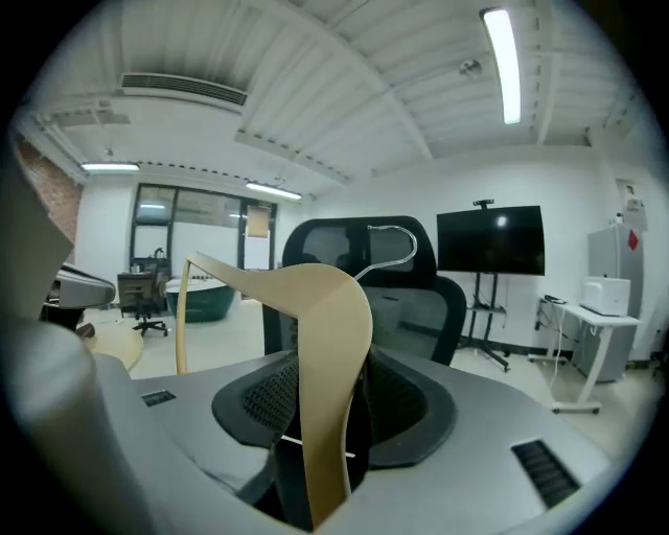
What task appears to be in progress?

Apparently handling a clothes hanger.

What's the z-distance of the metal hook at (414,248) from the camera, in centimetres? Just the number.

35.1

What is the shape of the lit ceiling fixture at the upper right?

It is a long, narrow strip with rounded ends.

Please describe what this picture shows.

A fisheye view shows a light wooden clothes hanger with a metal hook above a grey surface, with a black mesh office chair behind it and a white room containing a large screen on a stand.

